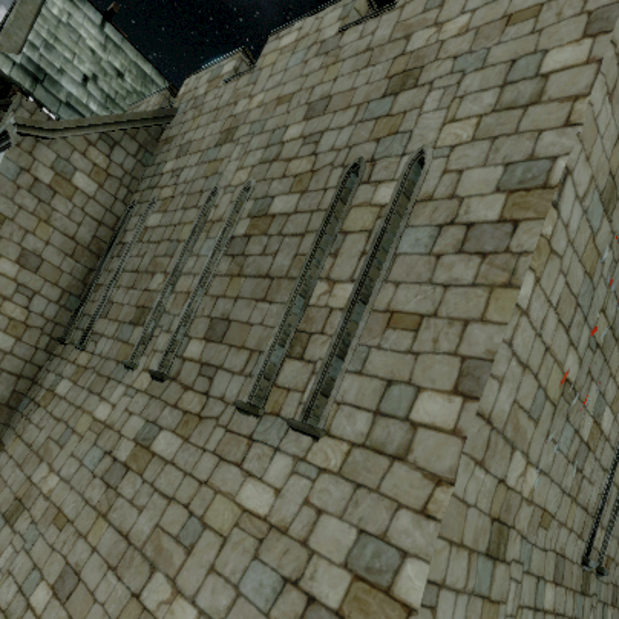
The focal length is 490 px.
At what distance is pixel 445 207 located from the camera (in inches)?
222

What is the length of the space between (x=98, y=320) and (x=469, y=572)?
8.11 meters

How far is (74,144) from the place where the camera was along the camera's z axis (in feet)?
34.6

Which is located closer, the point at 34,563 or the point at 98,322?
the point at 34,563

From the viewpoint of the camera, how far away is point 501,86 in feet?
19.7

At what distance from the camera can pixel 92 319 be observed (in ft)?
32.4

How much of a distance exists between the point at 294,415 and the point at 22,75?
13237mm

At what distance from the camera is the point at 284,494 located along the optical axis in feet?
15.9

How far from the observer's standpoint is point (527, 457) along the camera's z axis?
17.1ft

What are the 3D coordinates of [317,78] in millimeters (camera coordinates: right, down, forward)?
(77, -3749, 8631)

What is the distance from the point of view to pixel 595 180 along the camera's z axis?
5.59 metres

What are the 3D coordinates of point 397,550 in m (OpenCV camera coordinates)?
(0.71, 1.99, 3.95)

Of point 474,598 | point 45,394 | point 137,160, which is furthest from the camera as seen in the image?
point 137,160

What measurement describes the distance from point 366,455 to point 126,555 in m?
3.20

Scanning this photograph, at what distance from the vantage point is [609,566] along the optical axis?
856 cm

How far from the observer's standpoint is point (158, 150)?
11.8 meters

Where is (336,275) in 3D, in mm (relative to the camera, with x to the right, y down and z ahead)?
(295, -390, 6137)

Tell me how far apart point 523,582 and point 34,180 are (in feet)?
35.8

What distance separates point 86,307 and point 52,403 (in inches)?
95.6

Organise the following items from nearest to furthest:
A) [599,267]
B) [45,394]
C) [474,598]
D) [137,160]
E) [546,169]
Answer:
[474,598] → [546,169] → [599,267] → [45,394] → [137,160]

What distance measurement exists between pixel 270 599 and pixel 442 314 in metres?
3.12

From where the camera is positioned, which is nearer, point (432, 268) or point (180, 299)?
point (432, 268)

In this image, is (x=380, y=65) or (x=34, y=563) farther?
(x=380, y=65)
